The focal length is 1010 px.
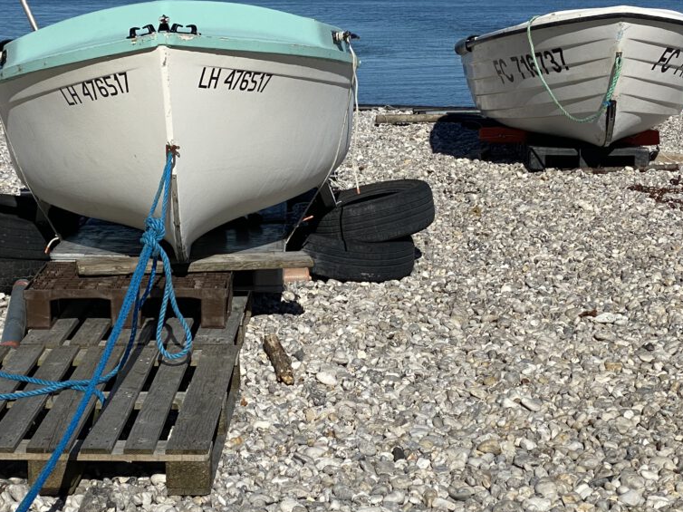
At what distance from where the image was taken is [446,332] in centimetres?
656

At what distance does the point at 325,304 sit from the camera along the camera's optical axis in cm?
704

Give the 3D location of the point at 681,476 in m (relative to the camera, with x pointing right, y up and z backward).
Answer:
(1.57, -1.02, -4.76)

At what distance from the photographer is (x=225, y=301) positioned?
6122 mm

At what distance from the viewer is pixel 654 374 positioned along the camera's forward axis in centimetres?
588

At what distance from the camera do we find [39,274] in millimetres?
6394

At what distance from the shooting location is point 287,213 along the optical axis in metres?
8.03

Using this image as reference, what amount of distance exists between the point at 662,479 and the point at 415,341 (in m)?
2.02

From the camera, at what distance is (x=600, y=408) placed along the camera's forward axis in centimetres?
548

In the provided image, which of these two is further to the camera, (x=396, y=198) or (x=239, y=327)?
(x=396, y=198)

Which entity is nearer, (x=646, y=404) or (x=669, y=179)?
(x=646, y=404)

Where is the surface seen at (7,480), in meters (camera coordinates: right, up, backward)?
(-1.53, -1.03, -4.63)

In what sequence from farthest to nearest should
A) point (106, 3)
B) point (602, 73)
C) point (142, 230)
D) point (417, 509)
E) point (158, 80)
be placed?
point (106, 3), point (602, 73), point (142, 230), point (158, 80), point (417, 509)

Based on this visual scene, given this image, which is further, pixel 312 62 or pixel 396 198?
pixel 396 198

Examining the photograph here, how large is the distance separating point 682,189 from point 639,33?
5.22 feet

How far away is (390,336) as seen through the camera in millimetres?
6465

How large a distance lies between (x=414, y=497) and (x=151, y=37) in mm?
2759

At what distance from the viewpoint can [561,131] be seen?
11.1 metres

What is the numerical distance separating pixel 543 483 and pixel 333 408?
125cm

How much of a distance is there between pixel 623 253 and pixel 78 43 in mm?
4492

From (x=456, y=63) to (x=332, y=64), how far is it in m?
21.3

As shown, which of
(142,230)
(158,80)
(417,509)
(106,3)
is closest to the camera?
(417,509)

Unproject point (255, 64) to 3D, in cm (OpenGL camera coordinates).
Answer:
(-49, 110, -582)
